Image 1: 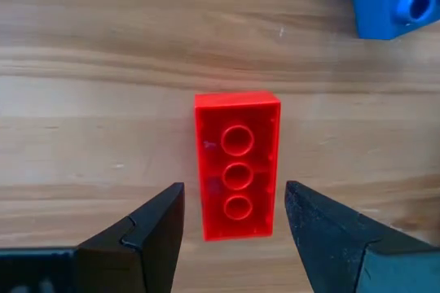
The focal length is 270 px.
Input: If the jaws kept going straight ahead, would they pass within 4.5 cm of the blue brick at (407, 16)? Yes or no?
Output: No
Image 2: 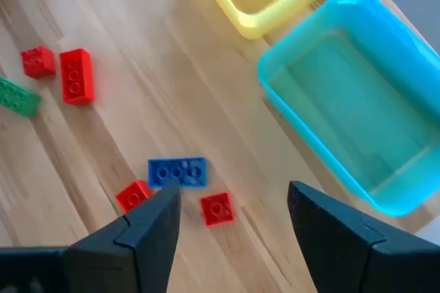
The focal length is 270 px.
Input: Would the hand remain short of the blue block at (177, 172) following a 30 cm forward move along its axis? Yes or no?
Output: No
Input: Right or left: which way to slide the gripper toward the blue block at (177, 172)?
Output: left
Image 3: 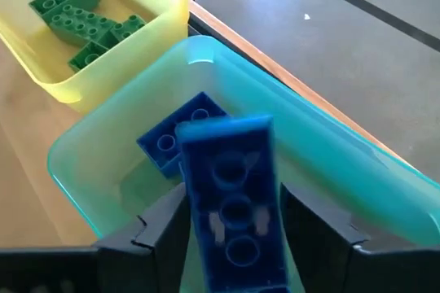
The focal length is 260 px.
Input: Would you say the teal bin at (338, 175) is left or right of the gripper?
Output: right
